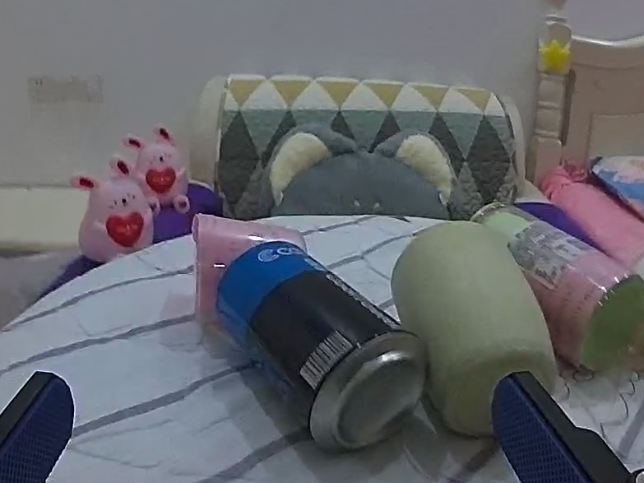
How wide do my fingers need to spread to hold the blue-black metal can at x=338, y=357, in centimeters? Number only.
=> 5.5
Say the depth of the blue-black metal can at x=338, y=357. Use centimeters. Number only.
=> 19.6
